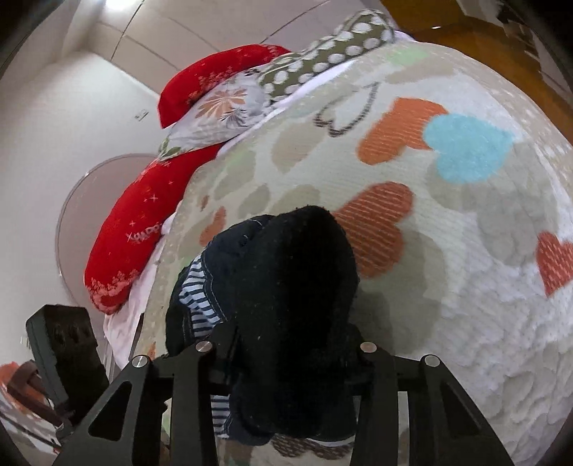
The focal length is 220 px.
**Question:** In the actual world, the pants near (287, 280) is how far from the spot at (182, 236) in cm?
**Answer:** It's about 51.4 centimetres.

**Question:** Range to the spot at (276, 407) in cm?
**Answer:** Maybe 7.2 centimetres.

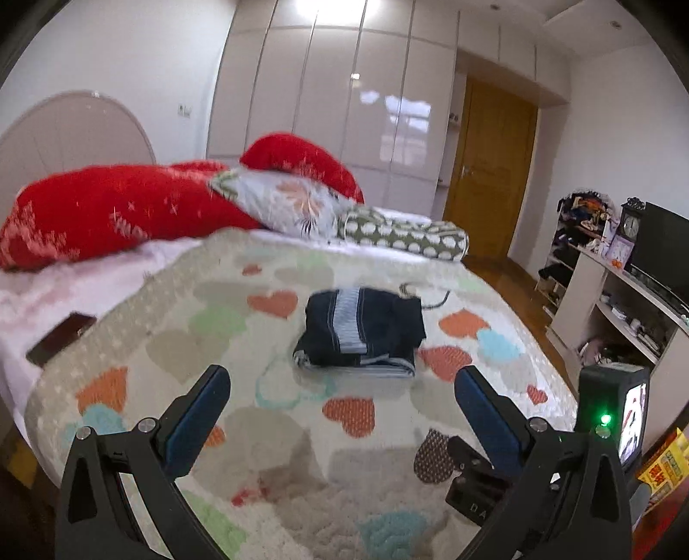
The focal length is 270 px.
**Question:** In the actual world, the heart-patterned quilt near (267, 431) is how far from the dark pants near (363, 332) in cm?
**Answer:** It's about 17.4 centimetres.

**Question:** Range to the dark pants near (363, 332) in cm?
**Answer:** Maybe 34.3 centimetres.

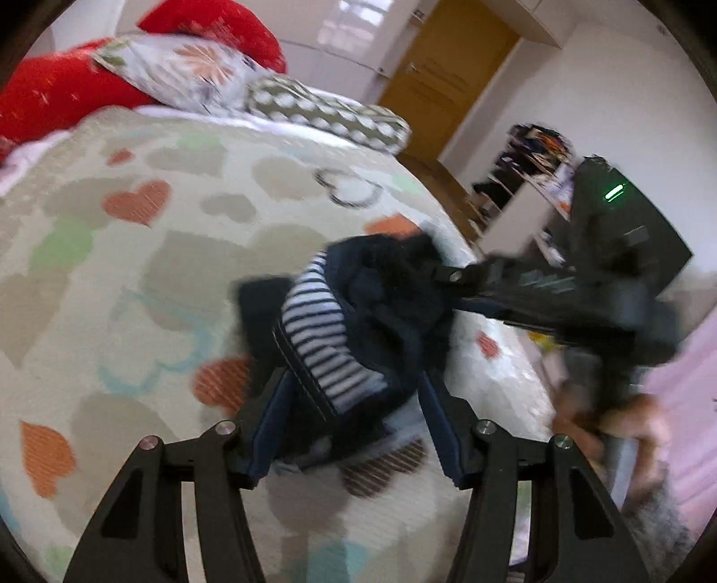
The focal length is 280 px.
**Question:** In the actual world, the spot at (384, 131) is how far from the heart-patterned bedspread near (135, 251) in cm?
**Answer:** It's about 60.5 centimetres.

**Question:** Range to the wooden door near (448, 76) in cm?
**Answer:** Maybe 197.1 centimetres.

